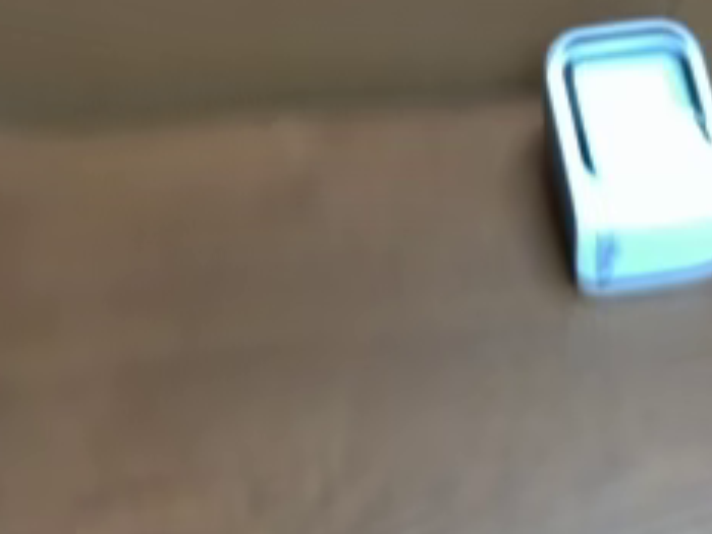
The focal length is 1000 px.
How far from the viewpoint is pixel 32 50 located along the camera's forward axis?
0.644m

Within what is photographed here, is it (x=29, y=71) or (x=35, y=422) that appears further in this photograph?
(x=29, y=71)

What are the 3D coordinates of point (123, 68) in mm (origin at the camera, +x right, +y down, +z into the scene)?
(-147, -128, 654)

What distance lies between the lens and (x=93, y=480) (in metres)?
0.518

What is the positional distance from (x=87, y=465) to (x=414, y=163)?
253 mm

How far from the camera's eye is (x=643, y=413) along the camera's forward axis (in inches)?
19.90

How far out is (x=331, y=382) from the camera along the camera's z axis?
1.752 ft

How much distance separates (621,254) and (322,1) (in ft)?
0.768

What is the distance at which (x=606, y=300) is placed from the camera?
54.6 centimetres

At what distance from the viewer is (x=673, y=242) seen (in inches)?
20.57

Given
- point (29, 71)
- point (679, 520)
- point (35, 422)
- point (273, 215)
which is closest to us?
point (679, 520)

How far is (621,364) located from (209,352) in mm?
223

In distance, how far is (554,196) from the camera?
1.932 ft

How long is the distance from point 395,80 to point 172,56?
142 millimetres

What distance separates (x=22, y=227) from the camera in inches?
24.13

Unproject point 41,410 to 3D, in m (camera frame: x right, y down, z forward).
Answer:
(-0.162, 0.075, 0.543)

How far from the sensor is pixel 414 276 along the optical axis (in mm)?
568

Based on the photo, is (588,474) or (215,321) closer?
(588,474)

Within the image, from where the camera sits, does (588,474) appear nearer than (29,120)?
Yes

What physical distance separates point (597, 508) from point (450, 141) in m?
0.248

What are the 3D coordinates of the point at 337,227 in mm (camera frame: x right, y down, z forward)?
(-9, -24, 591)

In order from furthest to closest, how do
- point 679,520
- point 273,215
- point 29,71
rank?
1. point 29,71
2. point 273,215
3. point 679,520

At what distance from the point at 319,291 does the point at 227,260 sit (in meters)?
0.059
